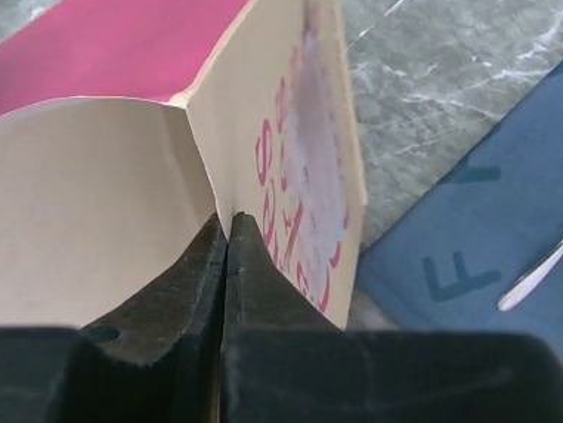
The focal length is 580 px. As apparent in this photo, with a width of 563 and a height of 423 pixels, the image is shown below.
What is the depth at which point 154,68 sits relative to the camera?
0.442 ft

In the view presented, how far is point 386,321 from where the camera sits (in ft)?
1.55

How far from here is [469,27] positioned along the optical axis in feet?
1.41

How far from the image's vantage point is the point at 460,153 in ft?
1.46

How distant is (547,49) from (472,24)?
0.06m

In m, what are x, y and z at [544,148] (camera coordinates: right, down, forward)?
(0.193, -0.047, 0.434)

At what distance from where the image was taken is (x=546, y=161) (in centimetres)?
43.5

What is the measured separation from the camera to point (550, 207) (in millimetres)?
442

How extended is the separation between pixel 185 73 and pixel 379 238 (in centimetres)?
34.9

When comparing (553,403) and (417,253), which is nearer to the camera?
(553,403)

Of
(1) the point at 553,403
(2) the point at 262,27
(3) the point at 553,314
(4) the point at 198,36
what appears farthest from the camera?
(3) the point at 553,314

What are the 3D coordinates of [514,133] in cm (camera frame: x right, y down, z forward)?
(17.2, -5.8, 43.2)

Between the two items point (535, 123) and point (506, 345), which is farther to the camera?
point (535, 123)

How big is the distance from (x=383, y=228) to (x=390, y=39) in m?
0.14

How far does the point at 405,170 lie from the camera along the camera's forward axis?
45.0 centimetres

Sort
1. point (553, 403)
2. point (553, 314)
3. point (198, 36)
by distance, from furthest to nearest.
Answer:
point (553, 314), point (198, 36), point (553, 403)

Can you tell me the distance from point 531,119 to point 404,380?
441mm

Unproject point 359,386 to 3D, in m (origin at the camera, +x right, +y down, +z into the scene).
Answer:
(0.004, 0.010, 0.033)

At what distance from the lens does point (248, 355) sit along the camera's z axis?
0.03 m

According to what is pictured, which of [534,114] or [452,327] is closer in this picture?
[534,114]

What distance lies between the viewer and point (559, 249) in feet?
1.47

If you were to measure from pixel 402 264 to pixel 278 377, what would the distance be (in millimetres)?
430
